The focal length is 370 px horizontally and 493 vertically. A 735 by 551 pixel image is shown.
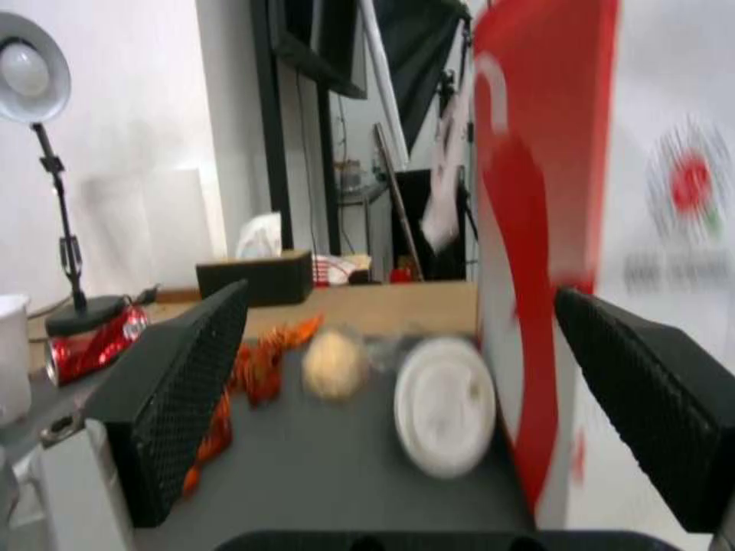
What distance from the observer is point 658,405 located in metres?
0.079

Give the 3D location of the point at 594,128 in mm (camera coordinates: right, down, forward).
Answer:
(108, -53, 175)

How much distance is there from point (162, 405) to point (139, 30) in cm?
96.1

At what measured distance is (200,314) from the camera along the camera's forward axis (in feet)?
0.321

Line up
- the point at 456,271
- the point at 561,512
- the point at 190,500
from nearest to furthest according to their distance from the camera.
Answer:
1. the point at 561,512
2. the point at 190,500
3. the point at 456,271

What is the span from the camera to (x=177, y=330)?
9.1 centimetres

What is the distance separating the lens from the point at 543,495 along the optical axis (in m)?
0.246

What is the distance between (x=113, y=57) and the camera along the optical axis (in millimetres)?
826

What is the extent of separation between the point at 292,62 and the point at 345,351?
73.1 centimetres

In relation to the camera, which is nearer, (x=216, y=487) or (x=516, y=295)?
(x=516, y=295)

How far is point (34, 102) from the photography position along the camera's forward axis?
60.0 centimetres

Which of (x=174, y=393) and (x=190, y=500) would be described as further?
(x=190, y=500)

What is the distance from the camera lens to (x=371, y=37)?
3.903 ft

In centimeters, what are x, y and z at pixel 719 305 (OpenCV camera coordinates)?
(17.9, 1.2, 18.6)

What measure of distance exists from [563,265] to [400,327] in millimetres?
422

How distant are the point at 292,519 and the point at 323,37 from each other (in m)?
0.984

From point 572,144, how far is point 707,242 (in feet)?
0.248

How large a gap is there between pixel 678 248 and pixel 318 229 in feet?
3.988

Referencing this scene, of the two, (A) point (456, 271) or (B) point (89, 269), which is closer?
(B) point (89, 269)

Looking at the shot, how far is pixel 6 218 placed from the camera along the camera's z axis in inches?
38.05

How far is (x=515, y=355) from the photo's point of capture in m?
0.280

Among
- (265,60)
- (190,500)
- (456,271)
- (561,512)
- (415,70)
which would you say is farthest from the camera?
(456,271)

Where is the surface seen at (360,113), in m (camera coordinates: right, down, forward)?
(-0.056, -0.873, 2.659)
